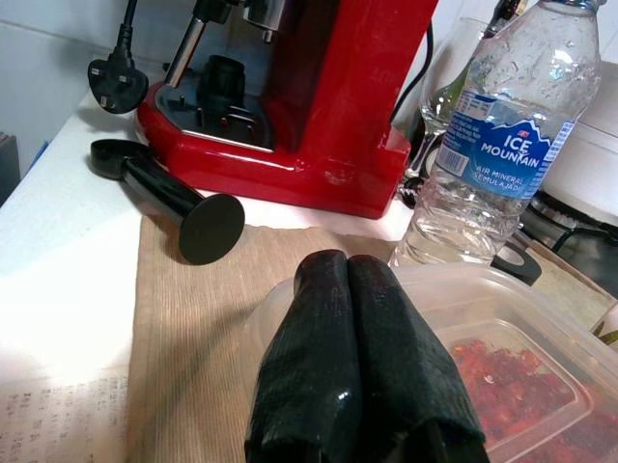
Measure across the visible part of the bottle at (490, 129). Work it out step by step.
Actual size ≈ 5.9 cm
Edges: (453, 114), (555, 156)
Size in the image = √((555 − 453)² + (156 − 114)²) = 110 px
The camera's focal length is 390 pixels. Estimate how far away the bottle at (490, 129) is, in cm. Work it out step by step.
Depth = focal length × actual size / size in the image = 390 × 5.9 / 110 = 20.9 cm
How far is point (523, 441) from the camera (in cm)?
14.9
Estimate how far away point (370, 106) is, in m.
0.33
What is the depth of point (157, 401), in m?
0.16
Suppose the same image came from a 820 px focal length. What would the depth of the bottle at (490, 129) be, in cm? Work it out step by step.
Depth = focal length × actual size / size in the image = 820 × 5.9 / 110 = 44.0 cm
